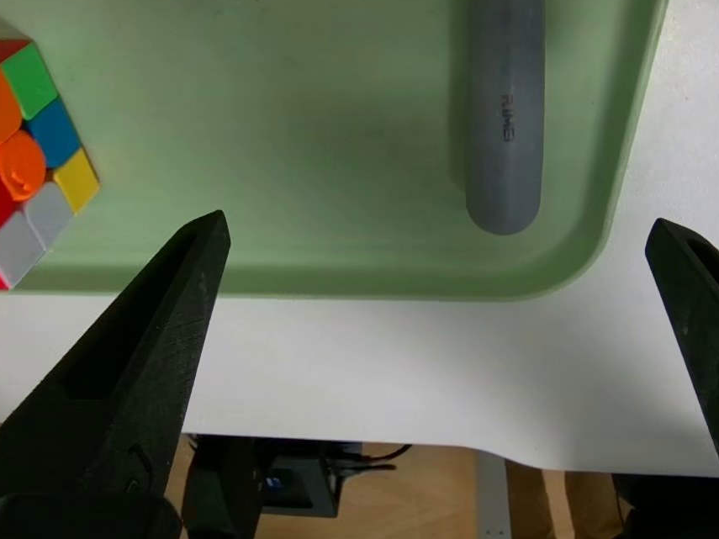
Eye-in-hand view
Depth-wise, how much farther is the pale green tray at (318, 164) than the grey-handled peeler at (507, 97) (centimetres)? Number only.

4.7

